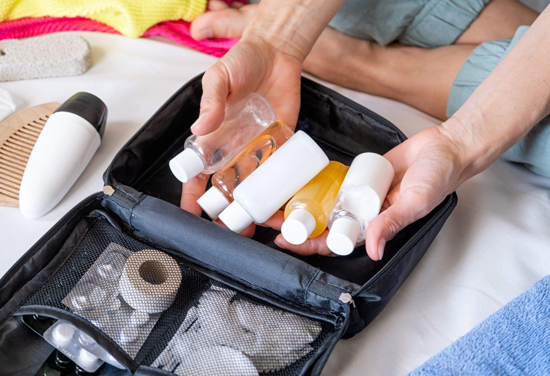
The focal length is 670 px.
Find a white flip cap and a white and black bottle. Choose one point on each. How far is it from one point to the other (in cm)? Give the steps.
White flip cap: at (298, 226), depth ≈ 46.0 cm
White and black bottle: at (62, 153), depth ≈ 53.6 cm
Offset in the image plane ≈ 19.5 cm
Depth offset = 53.6 − 46.0 = 7.6 cm
Distance = √(offset in the image plane² + depth offset²) = √(19.5² + 7.6²) = 20.9 cm
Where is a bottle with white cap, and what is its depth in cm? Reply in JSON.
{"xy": [274, 182], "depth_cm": 48.6}
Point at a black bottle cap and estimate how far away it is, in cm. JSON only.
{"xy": [87, 109], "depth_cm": 56.3}
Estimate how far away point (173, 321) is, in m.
0.435
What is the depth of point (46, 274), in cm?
45.5
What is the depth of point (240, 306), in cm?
44.2
